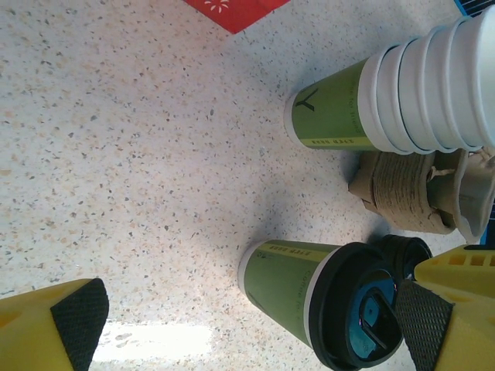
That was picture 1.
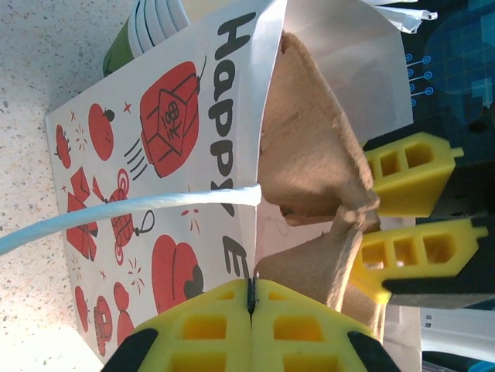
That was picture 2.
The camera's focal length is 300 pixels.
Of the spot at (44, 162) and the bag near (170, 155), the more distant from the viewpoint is the spot at (44, 162).
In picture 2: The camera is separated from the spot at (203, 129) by 11.6 centimeters.
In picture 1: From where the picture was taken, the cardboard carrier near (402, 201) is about 30.6 centimeters away.
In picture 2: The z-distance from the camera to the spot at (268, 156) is 13.6 centimeters.
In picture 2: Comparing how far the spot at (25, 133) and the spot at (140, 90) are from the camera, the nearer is the spot at (140, 90).
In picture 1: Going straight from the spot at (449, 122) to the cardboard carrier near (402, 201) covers 13.1 centimeters.
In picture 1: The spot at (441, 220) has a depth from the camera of 31.1 centimeters.
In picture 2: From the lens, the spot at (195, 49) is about 11.9 centimeters away.
